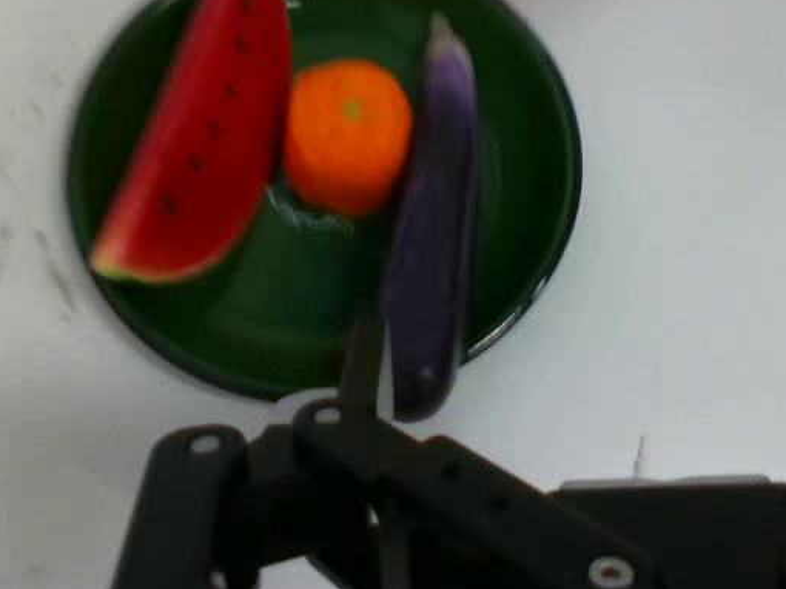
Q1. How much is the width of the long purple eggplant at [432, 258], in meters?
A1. 0.031 m

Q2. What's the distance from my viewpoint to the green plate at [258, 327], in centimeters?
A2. 40.7 cm

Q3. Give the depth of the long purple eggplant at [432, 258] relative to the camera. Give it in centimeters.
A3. 36.5 cm

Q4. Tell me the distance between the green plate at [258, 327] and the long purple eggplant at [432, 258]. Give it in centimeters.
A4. 9.3 cm

